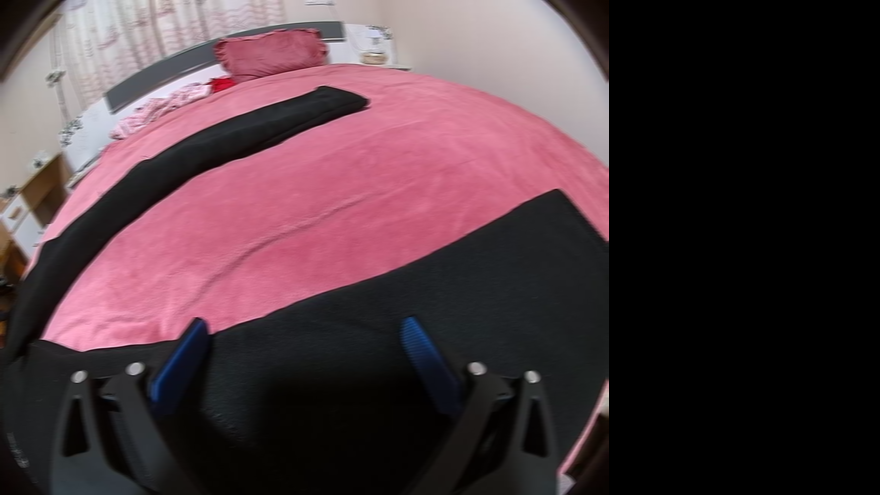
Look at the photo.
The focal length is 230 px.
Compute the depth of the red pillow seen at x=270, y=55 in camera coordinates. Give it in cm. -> 104.1 centimetres
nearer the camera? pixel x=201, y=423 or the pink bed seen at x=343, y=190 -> pixel x=201, y=423
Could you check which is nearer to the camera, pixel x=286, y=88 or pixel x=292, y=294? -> pixel x=292, y=294
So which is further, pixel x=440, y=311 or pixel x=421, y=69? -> pixel x=421, y=69
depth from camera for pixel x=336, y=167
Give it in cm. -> 18.5 centimetres
